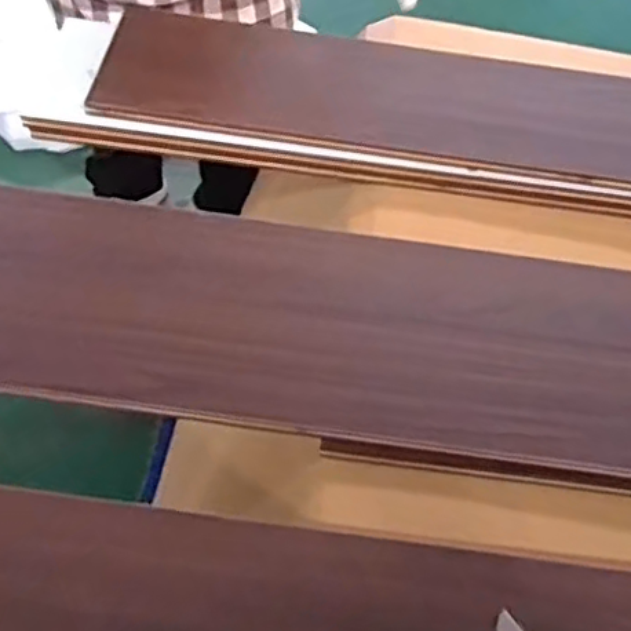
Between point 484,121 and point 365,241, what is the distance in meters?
0.30

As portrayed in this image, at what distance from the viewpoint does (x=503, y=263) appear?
814mm

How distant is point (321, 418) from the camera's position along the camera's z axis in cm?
73.4

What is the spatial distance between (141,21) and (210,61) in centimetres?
9.4

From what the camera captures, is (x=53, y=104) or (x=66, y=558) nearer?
(x=66, y=558)

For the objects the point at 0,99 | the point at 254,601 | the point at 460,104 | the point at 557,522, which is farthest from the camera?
the point at 0,99

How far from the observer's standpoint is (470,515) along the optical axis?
729mm

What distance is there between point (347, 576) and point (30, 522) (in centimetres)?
25.6

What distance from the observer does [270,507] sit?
777 mm

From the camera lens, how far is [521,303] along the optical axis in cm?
79.4

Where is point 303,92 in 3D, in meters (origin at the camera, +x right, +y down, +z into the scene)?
(-0.015, -0.283, 1.001)

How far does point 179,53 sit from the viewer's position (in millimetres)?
948

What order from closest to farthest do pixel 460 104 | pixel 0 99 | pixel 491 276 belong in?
pixel 491 276, pixel 460 104, pixel 0 99

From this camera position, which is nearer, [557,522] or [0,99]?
[557,522]

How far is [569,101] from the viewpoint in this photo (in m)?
0.99

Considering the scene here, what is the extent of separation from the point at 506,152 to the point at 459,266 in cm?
28.9

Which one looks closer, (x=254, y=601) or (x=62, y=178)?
(x=254, y=601)

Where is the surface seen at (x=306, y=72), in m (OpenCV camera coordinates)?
(-0.011, -0.308, 0.997)

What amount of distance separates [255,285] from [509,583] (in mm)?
348

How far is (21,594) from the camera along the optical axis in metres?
0.65

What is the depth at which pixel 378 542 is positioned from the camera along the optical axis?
679 mm

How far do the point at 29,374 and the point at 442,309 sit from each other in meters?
0.39

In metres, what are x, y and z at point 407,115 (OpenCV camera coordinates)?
(0.118, -0.258, 1.018)
